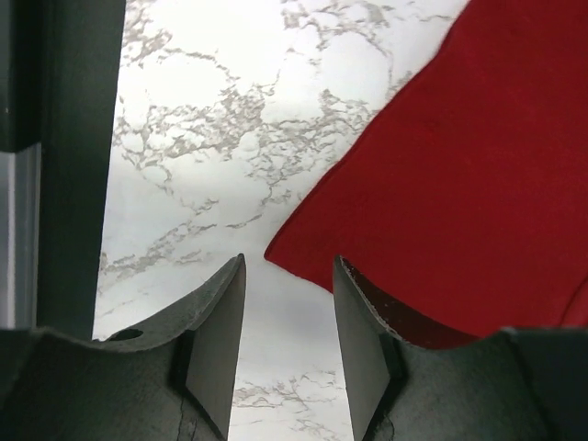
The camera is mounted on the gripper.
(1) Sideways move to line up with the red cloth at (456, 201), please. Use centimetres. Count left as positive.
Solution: -7.7
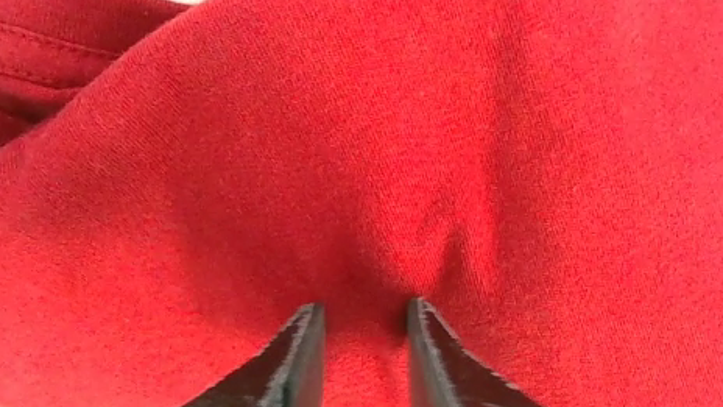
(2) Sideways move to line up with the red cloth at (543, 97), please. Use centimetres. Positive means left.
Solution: -4.0
